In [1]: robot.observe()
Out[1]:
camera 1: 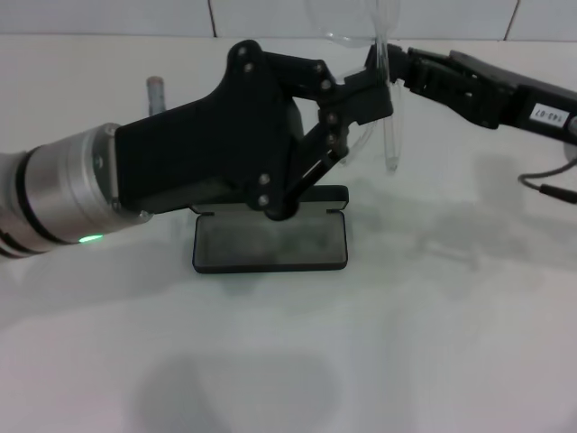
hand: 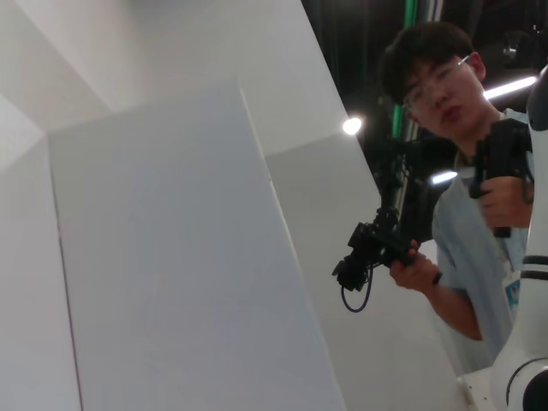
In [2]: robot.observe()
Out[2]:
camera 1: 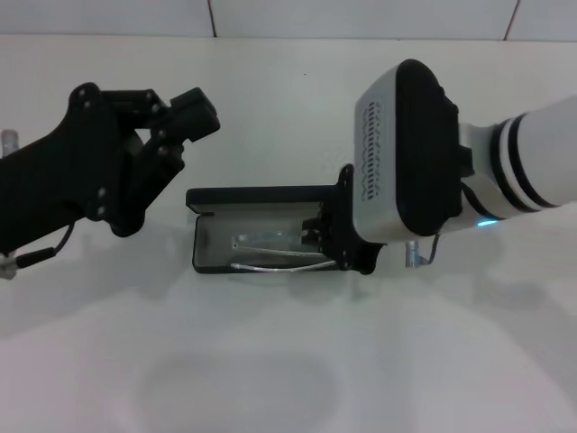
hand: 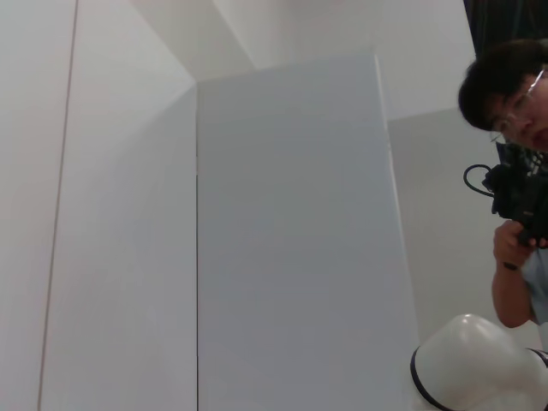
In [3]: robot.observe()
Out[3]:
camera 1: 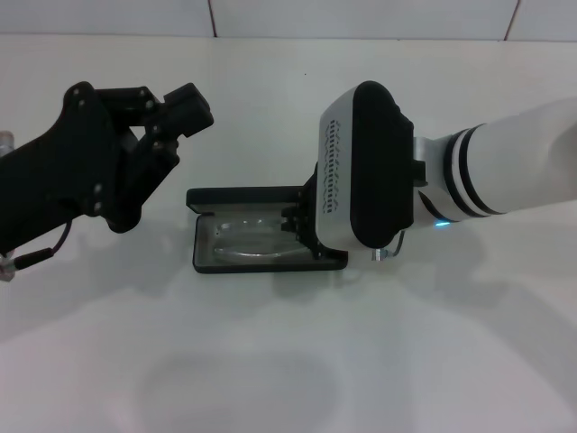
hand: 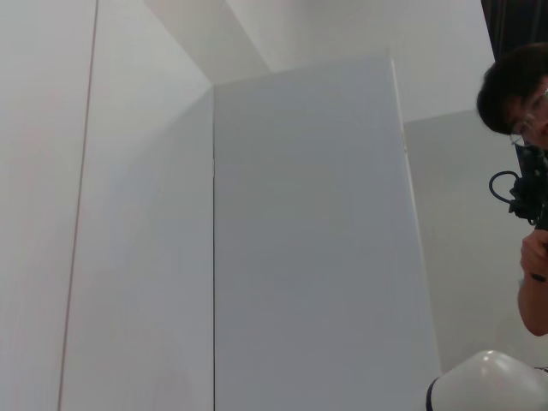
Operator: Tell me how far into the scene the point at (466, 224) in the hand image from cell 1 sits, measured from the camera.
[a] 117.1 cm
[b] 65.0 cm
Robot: [a] 117.1 cm
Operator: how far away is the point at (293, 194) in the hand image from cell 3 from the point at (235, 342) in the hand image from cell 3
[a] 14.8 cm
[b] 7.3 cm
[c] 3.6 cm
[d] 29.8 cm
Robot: [d] 29.8 cm
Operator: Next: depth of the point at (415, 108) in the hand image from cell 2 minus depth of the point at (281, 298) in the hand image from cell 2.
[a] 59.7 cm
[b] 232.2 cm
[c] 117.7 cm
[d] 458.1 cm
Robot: [c] 117.7 cm
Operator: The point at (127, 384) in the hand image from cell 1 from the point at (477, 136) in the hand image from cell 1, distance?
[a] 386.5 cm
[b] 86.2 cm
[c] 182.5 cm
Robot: [b] 86.2 cm
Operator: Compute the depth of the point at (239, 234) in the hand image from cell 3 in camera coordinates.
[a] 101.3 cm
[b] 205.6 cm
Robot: [a] 101.3 cm
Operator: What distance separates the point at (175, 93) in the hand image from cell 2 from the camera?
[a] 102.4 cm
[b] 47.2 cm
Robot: [a] 102.4 cm
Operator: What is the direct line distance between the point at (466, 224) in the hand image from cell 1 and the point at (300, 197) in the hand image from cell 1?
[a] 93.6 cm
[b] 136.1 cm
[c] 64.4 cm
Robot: [a] 93.6 cm
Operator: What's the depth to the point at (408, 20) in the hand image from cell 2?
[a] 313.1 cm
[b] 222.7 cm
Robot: [b] 222.7 cm
